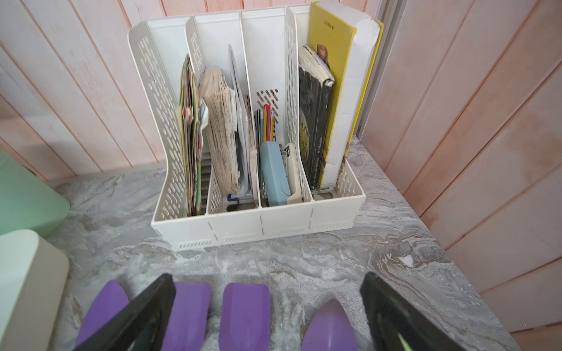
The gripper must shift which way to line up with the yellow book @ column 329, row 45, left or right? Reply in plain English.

To center on the yellow book @ column 329, row 45, the arm must translate right.

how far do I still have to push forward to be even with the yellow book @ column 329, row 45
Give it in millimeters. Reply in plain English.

Only counting the approach direction, the yellow book @ column 329, row 45 is forward of the fingertip plane by 256mm.

